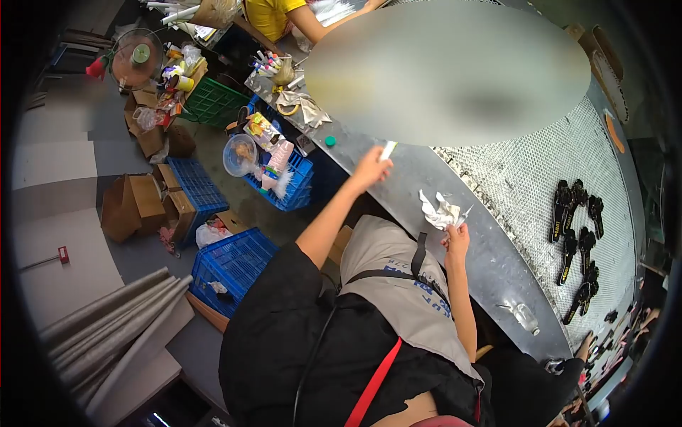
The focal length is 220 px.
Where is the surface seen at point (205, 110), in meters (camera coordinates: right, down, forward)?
(-1.024, -0.684, 1.255)

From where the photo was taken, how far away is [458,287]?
1.543 feet

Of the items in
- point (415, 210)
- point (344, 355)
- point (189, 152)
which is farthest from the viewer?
point (189, 152)

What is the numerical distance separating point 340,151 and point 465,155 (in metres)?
0.42

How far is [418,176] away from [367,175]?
210 millimetres

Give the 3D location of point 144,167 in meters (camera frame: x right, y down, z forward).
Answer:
(-1.804, -0.333, 1.308)

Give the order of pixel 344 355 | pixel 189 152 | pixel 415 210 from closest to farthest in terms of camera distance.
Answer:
1. pixel 344 355
2. pixel 415 210
3. pixel 189 152

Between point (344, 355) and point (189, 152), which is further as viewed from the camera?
point (189, 152)

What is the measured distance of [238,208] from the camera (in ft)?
5.92

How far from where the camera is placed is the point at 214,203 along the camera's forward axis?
5.331 feet

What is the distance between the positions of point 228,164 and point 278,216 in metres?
0.90

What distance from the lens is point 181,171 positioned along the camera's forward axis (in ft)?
4.87

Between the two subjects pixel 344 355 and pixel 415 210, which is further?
pixel 415 210

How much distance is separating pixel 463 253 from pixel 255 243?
142.4 cm

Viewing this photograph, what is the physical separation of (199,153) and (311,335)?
2.34 meters

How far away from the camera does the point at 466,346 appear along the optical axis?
34.7cm

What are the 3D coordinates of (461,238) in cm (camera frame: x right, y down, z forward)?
(31.5, 9.3, 52.6)

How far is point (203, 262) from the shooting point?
103.3 centimetres

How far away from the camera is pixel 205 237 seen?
1.40m

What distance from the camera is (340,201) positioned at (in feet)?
1.62

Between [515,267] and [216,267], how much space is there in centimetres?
144.6

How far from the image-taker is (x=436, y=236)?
2.406 ft
